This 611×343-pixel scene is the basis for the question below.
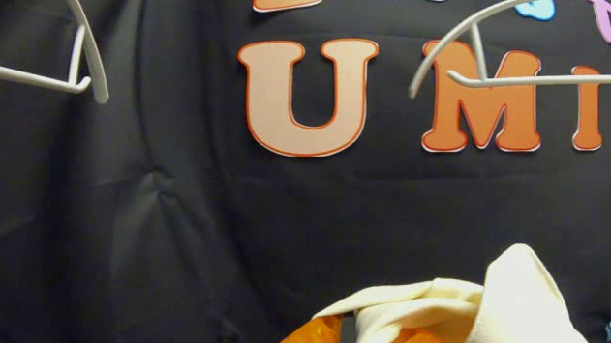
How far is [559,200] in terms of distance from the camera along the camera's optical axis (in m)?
0.671

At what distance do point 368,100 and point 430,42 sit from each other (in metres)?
0.242

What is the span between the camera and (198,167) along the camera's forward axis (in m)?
0.798

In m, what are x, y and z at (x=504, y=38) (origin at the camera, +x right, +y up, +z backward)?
(0.510, 0.407, -0.623)

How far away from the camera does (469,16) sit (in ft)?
2.119

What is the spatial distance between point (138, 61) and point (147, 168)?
0.321 meters

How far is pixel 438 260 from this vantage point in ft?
2.502

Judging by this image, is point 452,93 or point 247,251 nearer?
point 452,93

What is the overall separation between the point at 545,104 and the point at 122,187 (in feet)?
3.681

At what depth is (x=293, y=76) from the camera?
0.731 m

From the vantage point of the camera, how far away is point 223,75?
0.757 m

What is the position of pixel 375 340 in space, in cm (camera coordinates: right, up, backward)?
(2.3, -7.2, -9.8)

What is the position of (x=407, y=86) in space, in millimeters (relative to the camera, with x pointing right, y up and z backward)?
(243, 238, -700)

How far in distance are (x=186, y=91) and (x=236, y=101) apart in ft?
0.482

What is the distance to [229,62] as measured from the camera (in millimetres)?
747

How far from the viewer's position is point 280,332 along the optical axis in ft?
2.836

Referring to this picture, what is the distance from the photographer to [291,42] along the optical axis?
0.714 metres

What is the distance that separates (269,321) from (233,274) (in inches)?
8.29

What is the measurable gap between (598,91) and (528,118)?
1.068ft

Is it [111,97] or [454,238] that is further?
[454,238]
